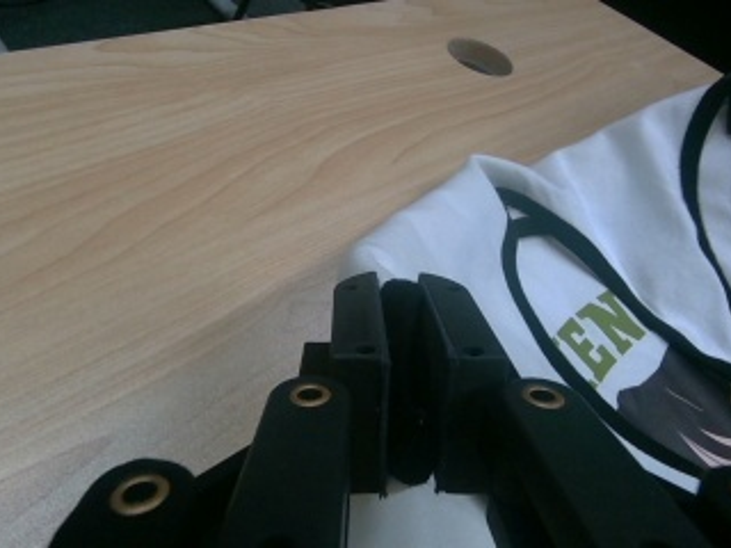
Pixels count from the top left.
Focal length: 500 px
Between the surface at x=510, y=373 and the shirt at x=663, y=284, the one more in the foreground is the surface at x=510, y=373.
In the depth comparison of the surface at x=51, y=332 and the surface at x=727, y=227, the closer one is the surface at x=51, y=332.
The camera is separated from the surface at x=53, y=498 by 4.9 inches.
The surface at x=318, y=131 has a depth from the camera of 9.9 inches.
From the viewpoint of this photo, the surface at x=195, y=131 is 8.9 inches away.
Relative to the camera, the surface at x=551, y=325 sits at a depth of 7.9 inches.
